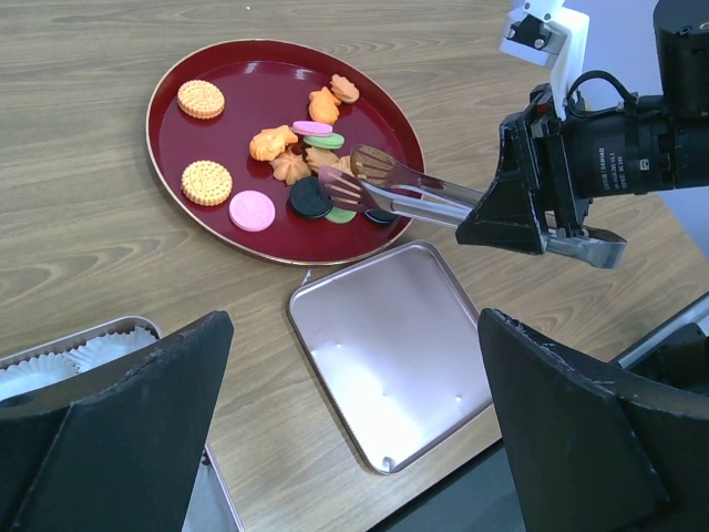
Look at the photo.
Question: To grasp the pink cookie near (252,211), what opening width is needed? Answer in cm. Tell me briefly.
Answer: Around 4.2 centimetres across.

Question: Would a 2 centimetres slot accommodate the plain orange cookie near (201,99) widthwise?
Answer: No

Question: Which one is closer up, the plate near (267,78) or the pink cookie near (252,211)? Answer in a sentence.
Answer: The pink cookie sits closer.

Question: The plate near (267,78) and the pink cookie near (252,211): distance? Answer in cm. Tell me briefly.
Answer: Straight line: 19.5 centimetres.

